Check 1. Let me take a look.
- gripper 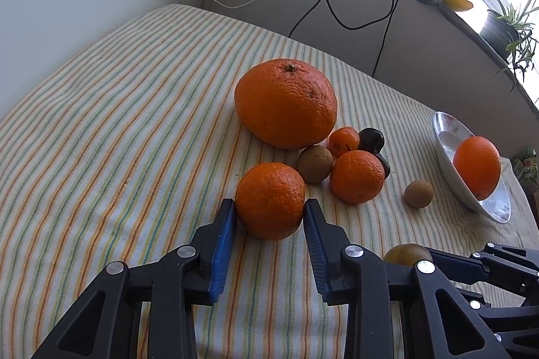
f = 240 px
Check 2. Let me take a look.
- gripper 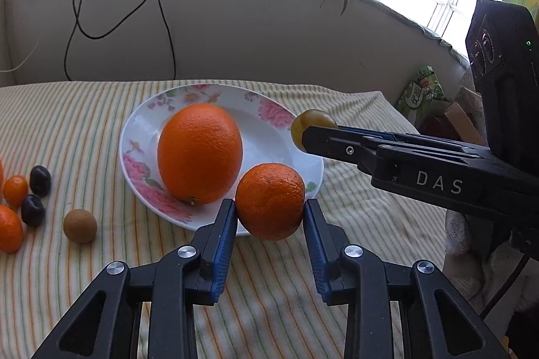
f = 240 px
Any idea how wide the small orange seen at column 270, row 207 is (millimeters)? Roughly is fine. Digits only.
33

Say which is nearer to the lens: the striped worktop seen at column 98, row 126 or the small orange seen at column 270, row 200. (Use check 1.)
small orange

